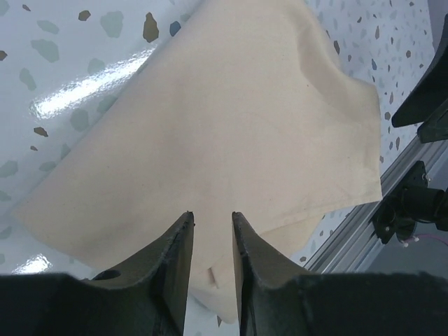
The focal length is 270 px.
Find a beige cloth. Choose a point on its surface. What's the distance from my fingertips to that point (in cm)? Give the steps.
Where the fingertips would meet: pixel (213, 215), depth ≈ 14.8 cm
Beige cloth: pixel (245, 119), depth ≈ 25.8 cm
Ahead = object depth - fingertip depth = 25.8 - 14.8 = 11.0 cm
Right of the fingertips ≈ 2.4 cm
Down from the fingertips ≈ -7.3 cm
Distance = √(ahead² + right² + down²) = √(11.0² + 2.4² + (-7.3)²) = 13.4 cm
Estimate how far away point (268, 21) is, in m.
0.27
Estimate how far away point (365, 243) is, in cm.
49.7
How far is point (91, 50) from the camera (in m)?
0.23
